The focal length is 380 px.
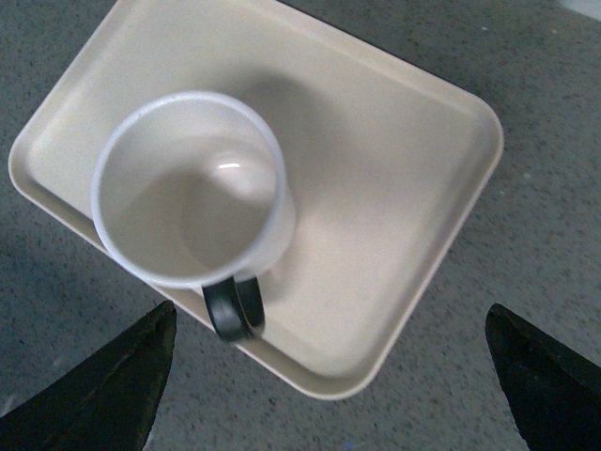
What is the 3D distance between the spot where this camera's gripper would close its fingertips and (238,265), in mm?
72

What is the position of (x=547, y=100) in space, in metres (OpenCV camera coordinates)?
(0.167, -0.088, 0.251)

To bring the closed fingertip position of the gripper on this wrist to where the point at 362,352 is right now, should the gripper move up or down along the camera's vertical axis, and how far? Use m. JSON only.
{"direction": "down", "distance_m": 0.053}

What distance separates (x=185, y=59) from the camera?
28.3 centimetres

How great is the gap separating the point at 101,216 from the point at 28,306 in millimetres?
141

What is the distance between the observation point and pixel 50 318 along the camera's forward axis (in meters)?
0.254

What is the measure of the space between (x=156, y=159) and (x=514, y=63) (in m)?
0.246

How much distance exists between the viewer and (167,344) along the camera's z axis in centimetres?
9.3

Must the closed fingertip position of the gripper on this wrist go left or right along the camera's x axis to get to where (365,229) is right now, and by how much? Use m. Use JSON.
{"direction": "right", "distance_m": 0.034}

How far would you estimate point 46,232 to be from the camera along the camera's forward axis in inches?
10.48

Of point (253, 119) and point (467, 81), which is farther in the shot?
point (467, 81)

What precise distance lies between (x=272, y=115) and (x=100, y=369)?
224 mm

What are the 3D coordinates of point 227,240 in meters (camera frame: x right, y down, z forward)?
(-0.049, 0.007, 0.249)

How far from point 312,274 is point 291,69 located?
0.491ft

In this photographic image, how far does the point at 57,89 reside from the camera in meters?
0.278

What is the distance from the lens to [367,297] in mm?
235

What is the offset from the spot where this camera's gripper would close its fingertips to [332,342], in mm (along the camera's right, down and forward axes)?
(12, 47, 131)

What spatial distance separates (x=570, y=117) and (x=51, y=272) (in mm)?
370

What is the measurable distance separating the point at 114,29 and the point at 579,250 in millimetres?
367

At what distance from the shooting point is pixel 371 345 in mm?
229

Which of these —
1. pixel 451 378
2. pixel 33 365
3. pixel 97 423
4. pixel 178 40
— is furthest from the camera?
pixel 178 40

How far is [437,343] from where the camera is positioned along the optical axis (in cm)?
22.6

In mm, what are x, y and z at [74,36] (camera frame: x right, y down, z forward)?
(-182, -156, 298)

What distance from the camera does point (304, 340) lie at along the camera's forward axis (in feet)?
0.765

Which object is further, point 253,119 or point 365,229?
point 365,229

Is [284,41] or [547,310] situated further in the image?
[284,41]

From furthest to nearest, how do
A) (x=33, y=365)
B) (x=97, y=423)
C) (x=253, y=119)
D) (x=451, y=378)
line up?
(x=33, y=365)
(x=451, y=378)
(x=253, y=119)
(x=97, y=423)
